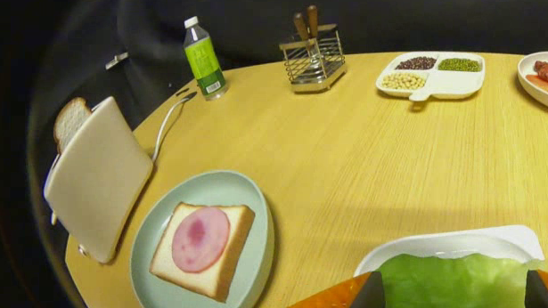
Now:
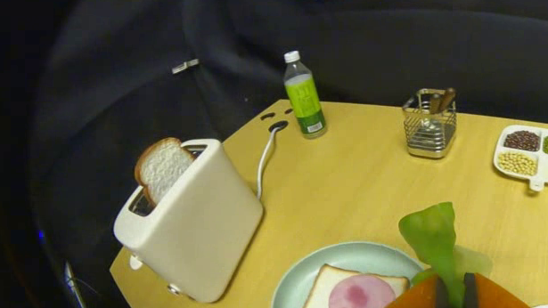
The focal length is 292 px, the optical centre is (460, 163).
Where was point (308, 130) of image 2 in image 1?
[207, 91]
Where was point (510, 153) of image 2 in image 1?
[397, 74]
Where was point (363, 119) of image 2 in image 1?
[263, 76]
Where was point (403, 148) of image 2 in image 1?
[289, 89]
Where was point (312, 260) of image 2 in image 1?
[169, 200]
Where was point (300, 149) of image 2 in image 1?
[200, 111]
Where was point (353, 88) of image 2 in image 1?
[258, 51]
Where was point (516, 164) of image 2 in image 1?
[401, 82]
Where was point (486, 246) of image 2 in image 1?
[353, 165]
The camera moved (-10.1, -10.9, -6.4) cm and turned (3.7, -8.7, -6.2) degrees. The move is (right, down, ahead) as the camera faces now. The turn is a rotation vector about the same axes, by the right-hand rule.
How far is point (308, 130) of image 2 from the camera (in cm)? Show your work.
Match in image 1: (207, 91)
Lens distortion: too large to triangulate
Depth ~ 56.1 cm
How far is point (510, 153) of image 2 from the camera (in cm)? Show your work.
Match in image 1: (397, 74)
Lens distortion: too large to triangulate
Depth ~ 49.8 cm
